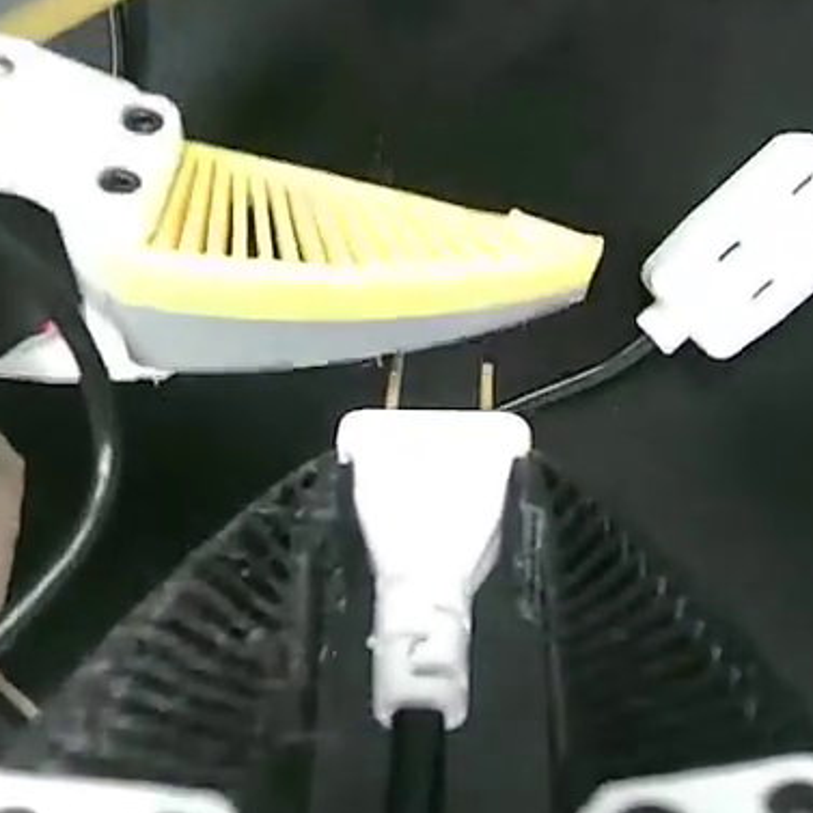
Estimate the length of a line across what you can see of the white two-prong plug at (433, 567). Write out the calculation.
True size: about 4.0 cm
Edges: (433, 410), (433, 706)
Size in the image = 706 - 410 = 296 px
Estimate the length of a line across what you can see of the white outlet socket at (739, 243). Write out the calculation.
True size: about 3.3 cm
Edges: (701, 201), (797, 307)
Size in the image = sqrt((797 - 701)^2 + (307 - 201)^2) = 143 px
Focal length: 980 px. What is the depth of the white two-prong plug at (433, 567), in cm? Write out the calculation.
Depth = focal length * true size / size in the image = 980 * 4.0 / 296 = 13.2 cm
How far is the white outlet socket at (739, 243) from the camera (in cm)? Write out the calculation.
Depth = focal length * true size / size in the image = 980 * 3.3 / 143 = 22.6 cm
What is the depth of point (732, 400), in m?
0.251
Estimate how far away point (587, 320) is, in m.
0.246
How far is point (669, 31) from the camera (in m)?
0.231
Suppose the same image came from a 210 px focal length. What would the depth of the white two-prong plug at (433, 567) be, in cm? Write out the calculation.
Depth = focal length * true size / size in the image = 210 * 4.0 / 296 = 2.8 cm
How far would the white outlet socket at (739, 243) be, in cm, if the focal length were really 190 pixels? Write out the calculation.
Depth = focal length * true size / size in the image = 190 * 3.3 / 143 = 4.4 cm
